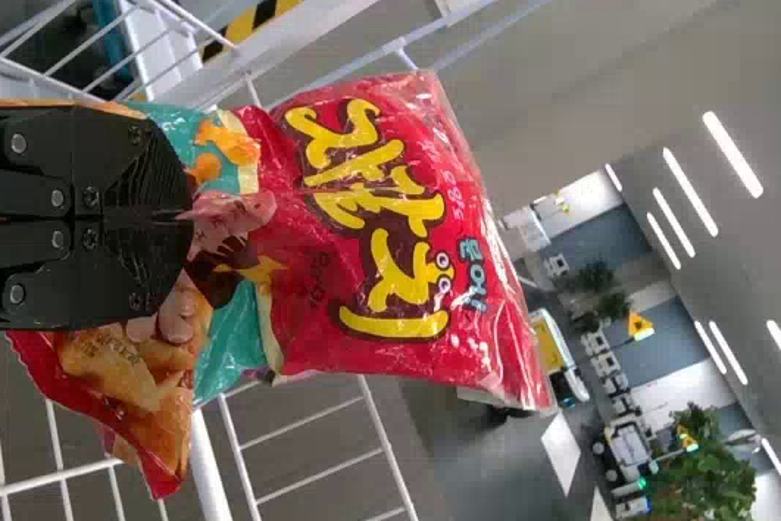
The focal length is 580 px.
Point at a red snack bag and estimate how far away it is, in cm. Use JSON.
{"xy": [384, 273], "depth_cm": 21.0}
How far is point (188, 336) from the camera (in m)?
0.197
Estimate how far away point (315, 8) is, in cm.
31.4
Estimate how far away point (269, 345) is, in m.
0.232
